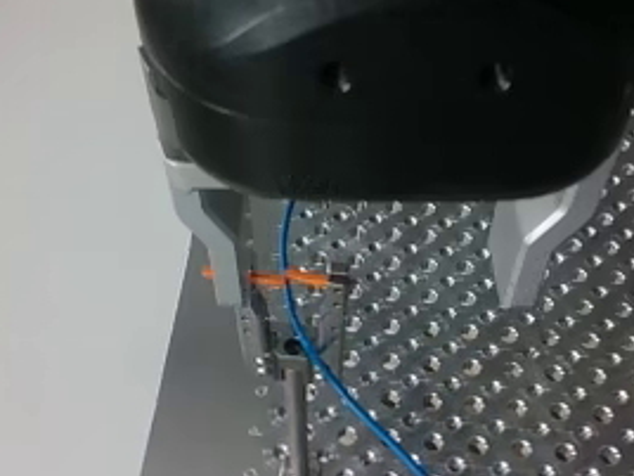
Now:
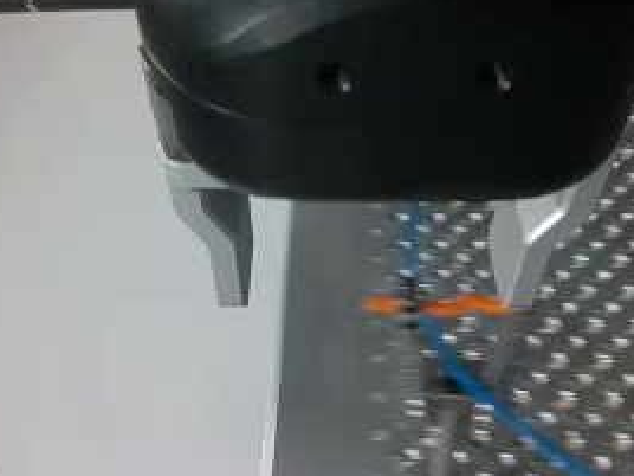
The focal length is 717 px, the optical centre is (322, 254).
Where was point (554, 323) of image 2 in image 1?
[436, 295]
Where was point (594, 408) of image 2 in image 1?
[461, 374]
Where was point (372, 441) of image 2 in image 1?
[256, 396]
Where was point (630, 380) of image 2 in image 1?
[497, 350]
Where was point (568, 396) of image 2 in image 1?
[439, 362]
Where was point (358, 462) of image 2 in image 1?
[241, 414]
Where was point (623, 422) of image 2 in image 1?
[484, 388]
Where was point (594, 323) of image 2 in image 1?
[472, 297]
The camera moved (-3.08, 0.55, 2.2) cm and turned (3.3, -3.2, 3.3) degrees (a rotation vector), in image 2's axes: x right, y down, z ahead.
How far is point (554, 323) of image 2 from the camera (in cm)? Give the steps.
In image 1: (436, 295)
Lens distortion: small
With the camera's turn undone = (436, 295) rotated by (-3.3, 3.2, -3.3) degrees = (482, 329)
Disparity in x = 482 - 554 = -72 px
Pixels from centre = 482 - 322 = 160 px
Depth = (focal length * move right - pixels from centre * move ahead) / disparity = (717 * (-3.08) - 160 * 2.2) / (-72) = (-2208.36 - 352) / (-72) = -2560.36 / (-72) = 35.6 cm
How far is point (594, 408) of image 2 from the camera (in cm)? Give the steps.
In image 1: (461, 374)
Lens distortion: small
With the camera's turn undone = (461, 374) rotated by (-3.3, 3.2, -3.3) degrees = (513, 409)
Disparity in x = 513 - 594 = -81 px
Pixels from centre = 513 - 322 = 191 px
Depth = (focal length * move right - pixels from centre * move ahead) / disparity = (717 * (-3.08) - 191 * 2.2) / (-81) = (-2208.36 - 420.2) / (-81) = -2628.56 / (-81) = 32.5 cm
